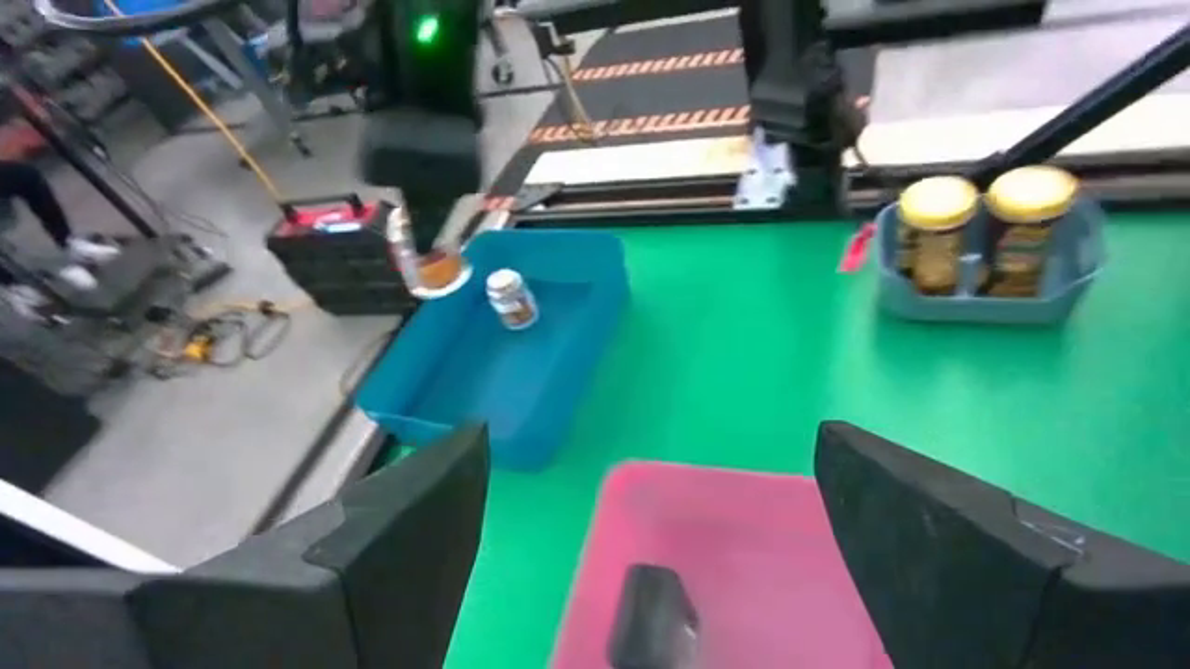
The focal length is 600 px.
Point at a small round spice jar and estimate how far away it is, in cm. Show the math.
Pixel: (939, 201)
Endpoints: (935, 294), (939, 177)
Span in the image = √((939 - 935)² + (294 - 177)²) = 117 px
Physical span ≈ 9.3 cm
Distance = focal length × physical span / span in the image = 600 × 9.3 / 117 = 47.7 cm
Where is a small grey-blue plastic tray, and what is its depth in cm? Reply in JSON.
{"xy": [1075, 259], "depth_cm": 48.0}
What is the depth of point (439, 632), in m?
0.083
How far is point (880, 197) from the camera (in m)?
0.615
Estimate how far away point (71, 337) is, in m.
2.685
